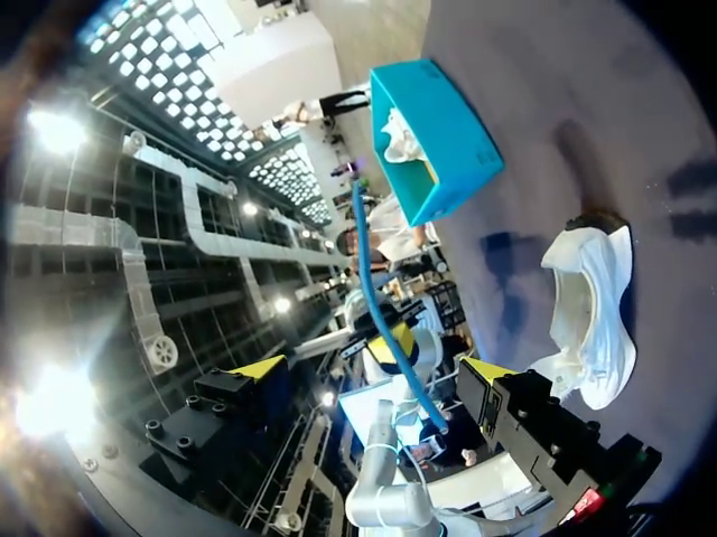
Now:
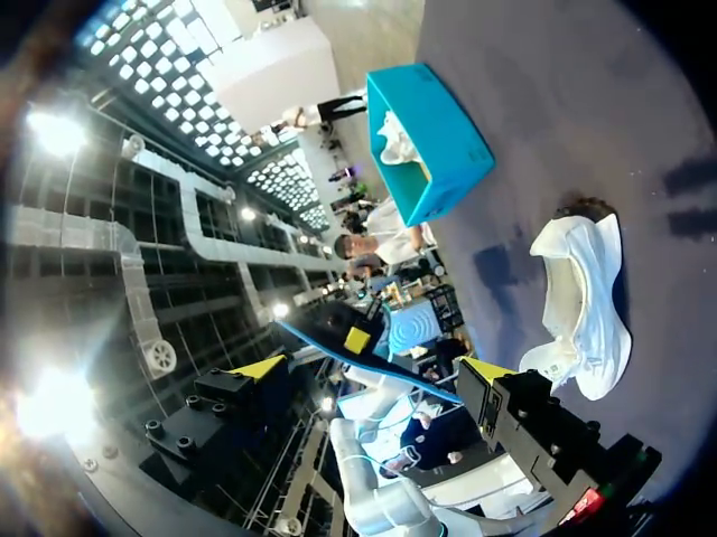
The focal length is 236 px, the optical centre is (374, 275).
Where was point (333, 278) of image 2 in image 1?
[335, 272]
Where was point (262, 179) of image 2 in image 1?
[264, 174]
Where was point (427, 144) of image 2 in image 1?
[433, 144]
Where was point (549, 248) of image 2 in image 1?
[561, 261]
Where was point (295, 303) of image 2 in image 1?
[296, 298]
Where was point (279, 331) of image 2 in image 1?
[281, 326]
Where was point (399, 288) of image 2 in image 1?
[401, 283]
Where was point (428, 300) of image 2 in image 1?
[430, 296]
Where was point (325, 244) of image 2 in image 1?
[327, 238]
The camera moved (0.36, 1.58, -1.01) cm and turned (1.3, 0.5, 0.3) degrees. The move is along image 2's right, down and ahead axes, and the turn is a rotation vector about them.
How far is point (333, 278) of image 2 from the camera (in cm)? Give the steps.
Match in image 1: (335, 272)
Lens distortion: small
With the camera's turn undone = (335, 272) rotated by (-1.3, -0.5, -0.3) degrees = (333, 278)
Disparity in x = 333 − 333 = 0 px, too small to triangulate
Estimated depth ≈ 787.4 cm
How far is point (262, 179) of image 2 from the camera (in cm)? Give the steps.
Match in image 1: (264, 174)
Lens distortion: too large to triangulate
Estimated depth ≈ 663.4 cm
